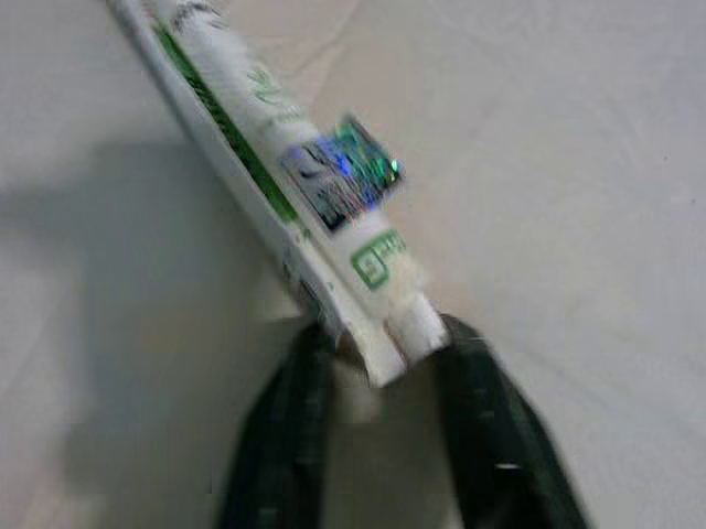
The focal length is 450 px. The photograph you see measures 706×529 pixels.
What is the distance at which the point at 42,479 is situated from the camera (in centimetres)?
8.8

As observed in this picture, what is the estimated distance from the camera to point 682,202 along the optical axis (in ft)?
0.42

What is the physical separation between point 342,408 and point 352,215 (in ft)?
0.14

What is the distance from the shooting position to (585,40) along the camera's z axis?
15.1 centimetres

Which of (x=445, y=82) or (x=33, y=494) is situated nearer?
(x=33, y=494)

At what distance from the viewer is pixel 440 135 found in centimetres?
13.5

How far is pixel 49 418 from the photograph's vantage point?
93 mm

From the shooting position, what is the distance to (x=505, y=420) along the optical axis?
7.4cm

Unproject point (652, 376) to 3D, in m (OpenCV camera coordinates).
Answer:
(0.070, 0.027, 0.106)

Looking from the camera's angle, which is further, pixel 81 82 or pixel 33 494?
pixel 81 82

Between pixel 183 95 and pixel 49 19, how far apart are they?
0.199ft

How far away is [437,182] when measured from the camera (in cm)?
12.8

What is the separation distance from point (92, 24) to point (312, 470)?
0.487 feet

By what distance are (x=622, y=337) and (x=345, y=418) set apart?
7.1cm

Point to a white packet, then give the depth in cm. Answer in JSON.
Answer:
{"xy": [289, 177], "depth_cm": 10.2}

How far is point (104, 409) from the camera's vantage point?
0.309 feet

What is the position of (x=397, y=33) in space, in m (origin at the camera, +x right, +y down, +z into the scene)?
(0.014, -0.076, 0.149)
